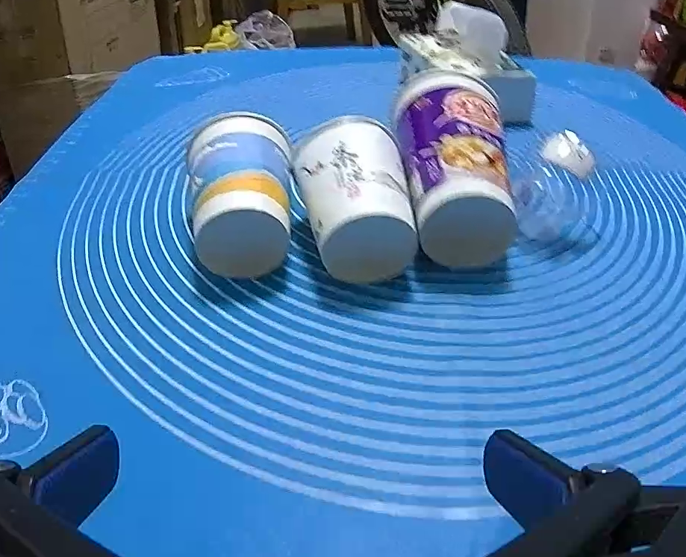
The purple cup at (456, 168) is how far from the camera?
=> about 28.1cm
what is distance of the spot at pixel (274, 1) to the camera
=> about 190.0cm
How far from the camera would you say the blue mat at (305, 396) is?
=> about 23.4cm
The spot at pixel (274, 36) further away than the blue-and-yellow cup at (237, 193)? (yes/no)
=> yes
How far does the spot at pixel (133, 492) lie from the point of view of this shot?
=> about 19.4cm
